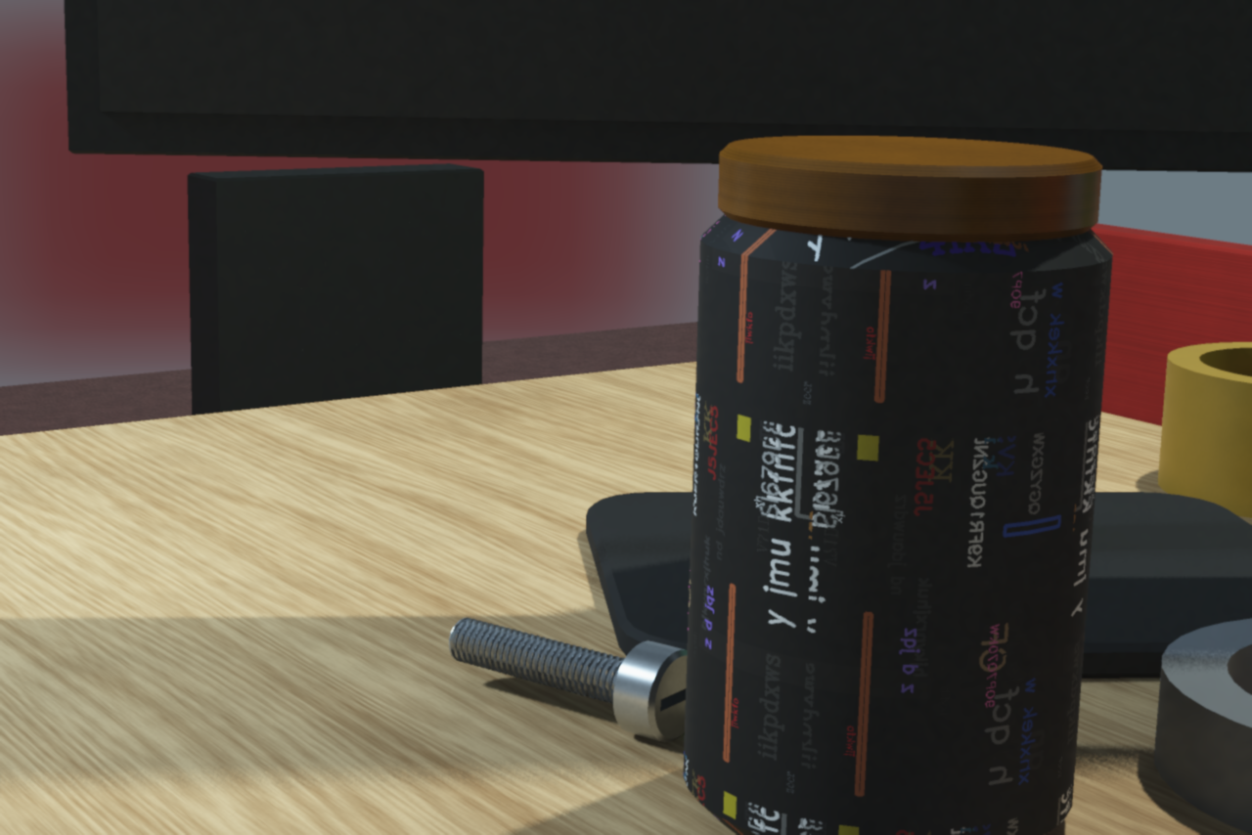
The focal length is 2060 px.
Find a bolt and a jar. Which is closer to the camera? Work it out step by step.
Bolt: at (587, 673), depth ≈ 50.6 cm
Jar: at (894, 485), depth ≈ 40.5 cm
Depths: 40.5 < 50.6
Answer: jar
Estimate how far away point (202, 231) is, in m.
2.769
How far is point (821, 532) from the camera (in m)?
0.411
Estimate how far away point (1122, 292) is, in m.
2.005
